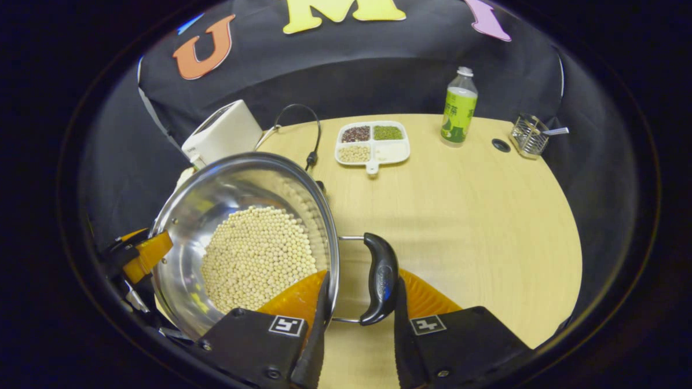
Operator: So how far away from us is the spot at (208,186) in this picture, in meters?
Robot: It's roughly 0.200 meters from the lens.
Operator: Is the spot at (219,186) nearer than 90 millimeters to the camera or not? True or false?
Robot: False
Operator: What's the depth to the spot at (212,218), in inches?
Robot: The depth is 8.5 inches.
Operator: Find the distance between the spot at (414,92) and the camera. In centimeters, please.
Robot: 48.5 centimeters from the camera.
